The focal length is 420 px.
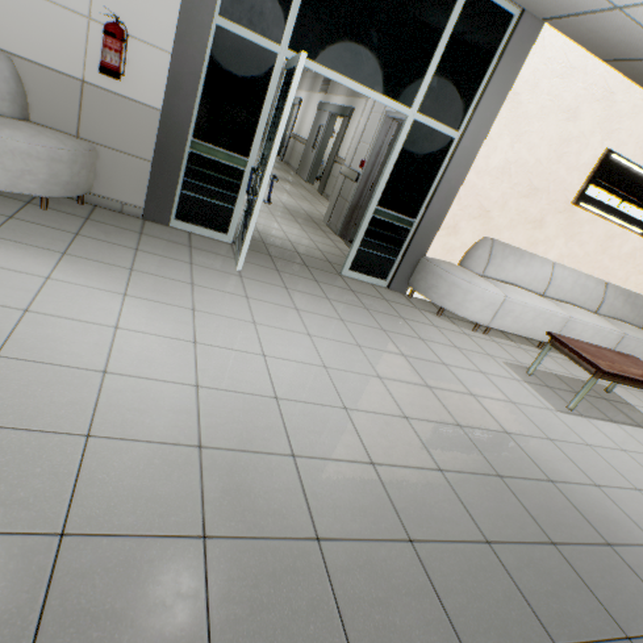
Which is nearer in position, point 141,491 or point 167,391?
point 141,491

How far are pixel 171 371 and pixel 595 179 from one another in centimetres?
623

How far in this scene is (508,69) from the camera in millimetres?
5086

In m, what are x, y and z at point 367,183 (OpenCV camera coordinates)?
(0.79, -2.40, 7.72)

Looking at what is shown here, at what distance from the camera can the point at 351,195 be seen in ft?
26.1

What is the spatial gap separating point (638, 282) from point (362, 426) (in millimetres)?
6924

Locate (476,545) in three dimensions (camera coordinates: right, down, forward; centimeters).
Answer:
(80, 116, 213)

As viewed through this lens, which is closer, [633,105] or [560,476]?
[560,476]

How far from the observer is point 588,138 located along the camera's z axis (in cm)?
582

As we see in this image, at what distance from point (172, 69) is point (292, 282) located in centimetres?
235

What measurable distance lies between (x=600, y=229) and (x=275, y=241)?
4798 mm

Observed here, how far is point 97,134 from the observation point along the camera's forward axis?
4.29m

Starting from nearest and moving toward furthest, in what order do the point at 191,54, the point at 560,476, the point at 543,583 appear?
the point at 543,583 < the point at 560,476 < the point at 191,54

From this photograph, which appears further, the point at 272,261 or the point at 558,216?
the point at 558,216

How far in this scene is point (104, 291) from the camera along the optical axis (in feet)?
9.80

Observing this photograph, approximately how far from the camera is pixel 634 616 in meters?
2.11

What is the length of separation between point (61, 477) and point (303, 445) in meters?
1.19

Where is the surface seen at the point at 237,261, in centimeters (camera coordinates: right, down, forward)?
(-90, -62, 447)

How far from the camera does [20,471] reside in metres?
1.52

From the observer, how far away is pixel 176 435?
1997 millimetres

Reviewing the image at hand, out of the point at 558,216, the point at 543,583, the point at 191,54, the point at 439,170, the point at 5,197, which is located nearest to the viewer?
the point at 543,583

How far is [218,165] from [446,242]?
124 inches

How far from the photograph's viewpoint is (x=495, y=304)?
18.1ft
